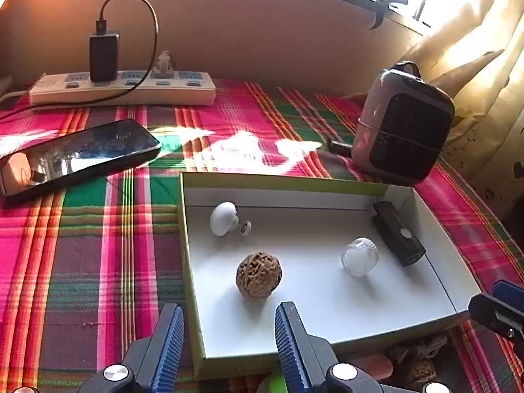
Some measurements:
Someone ordered these by distance from the lens, farthest first: the black phone, then the walnut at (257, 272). Is that wrong or correct?
Answer: correct
If the robot finishes with the walnut and moves on to the black phone, is its sideways motion in the image to the right or left?
Answer: left
Someone says the walnut is farther from the camera than the black phone. Are they right?
Answer: no
If I drag the white knob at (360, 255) straight away from the walnut, which way does it move in the image, left or right?
Answer: right
Moving your eyes downward from the top of the picture, which do you hit first: the white knob or the black phone?
Answer: the black phone
If you kept only the pixel columns with index above width / 2, would the black phone still be visible?
Answer: no
